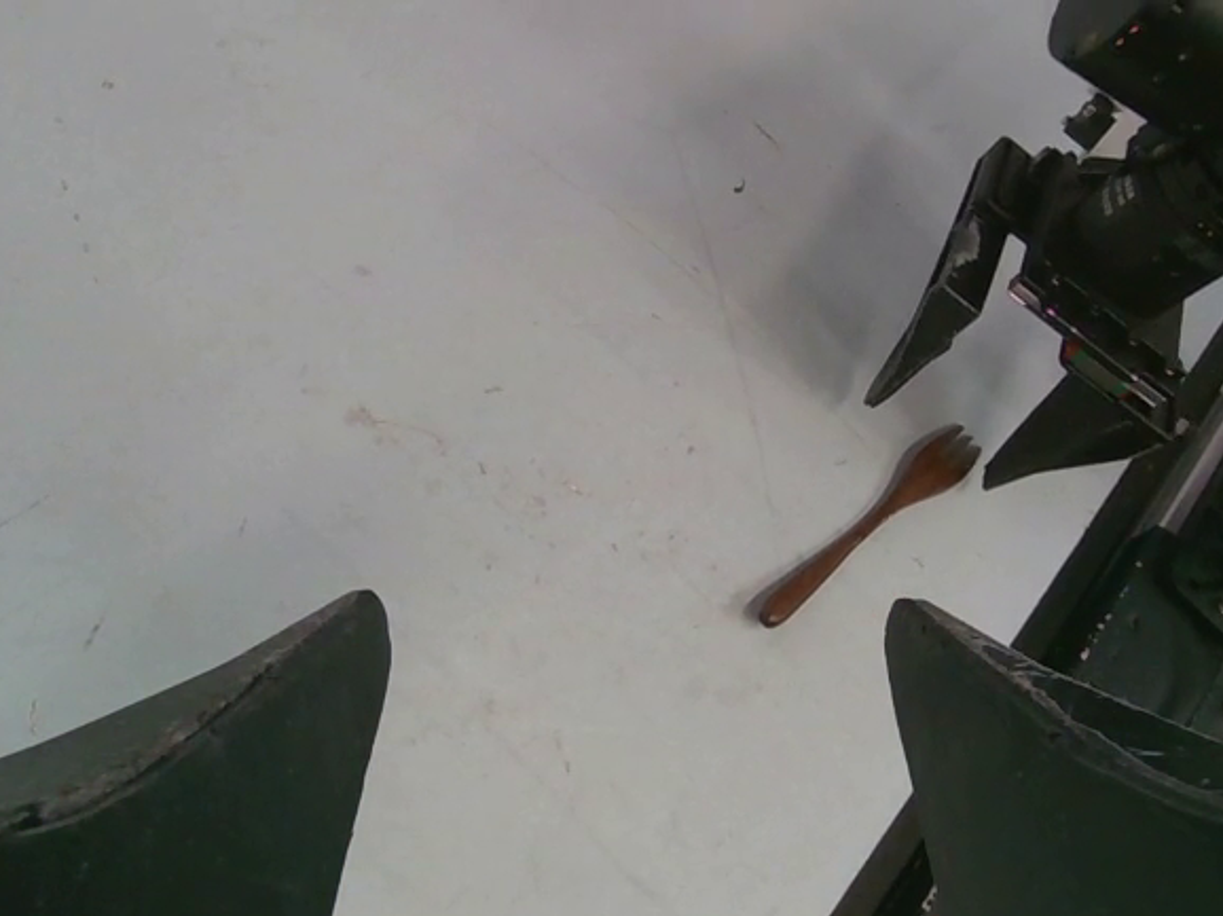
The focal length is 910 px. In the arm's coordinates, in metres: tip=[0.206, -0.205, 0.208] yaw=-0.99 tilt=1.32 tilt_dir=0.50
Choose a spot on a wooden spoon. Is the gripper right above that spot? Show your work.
Wooden spoon: at (936, 464)
Going straight down, the gripper lands at: (472, 787)
Error right in the image ≈ 0.210 m
Error up in the image ≈ 0.158 m
Image right, in the arm's axes = (cos(yaw), sin(yaw)) = (cos(-0.99), sin(-0.99)) = (0.549, -0.836)
Image up, in the arm's axes = (-sin(yaw), cos(yaw)) = (0.836, 0.549)
Move = error right × image right + error up × image up = 0.210 × (0.549, -0.836) + 0.158 × (0.836, 0.549) = (0.247, -0.089) m
Target = tip + move = (0.206, -0.205) + (0.247, -0.089) = (0.453, -0.294) m
Distance to move = √(0.247² + (-0.089)²) = 0.263 m
Lined up (within 0.02 m)? 0.263 ≥ 0.02, so no
